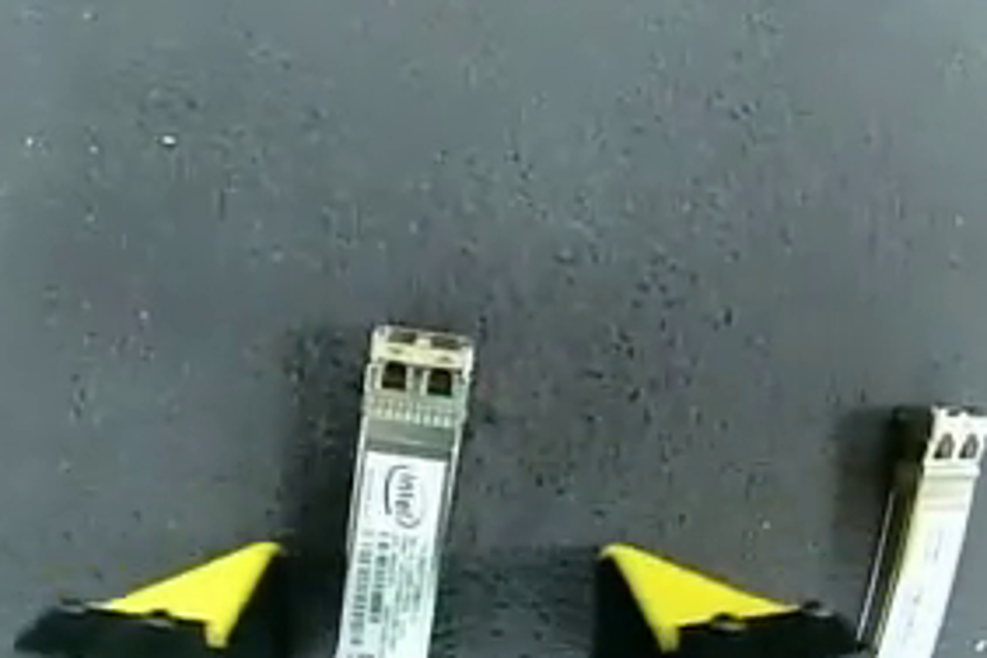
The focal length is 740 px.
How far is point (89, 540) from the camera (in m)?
0.10
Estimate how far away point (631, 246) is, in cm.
11.2
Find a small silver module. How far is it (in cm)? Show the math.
Position in the image: (390, 558)
Edges: (350, 509), (447, 522)
Apparent size = sqrt((447 - 350)^2 + (522 - 509)^2) = 98 px
Real size ≈ 1.3 cm
Distance from the camera = focal length * real size / apparent size = 740 * 1.3 / 98 = 9.8 cm
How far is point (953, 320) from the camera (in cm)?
11.3
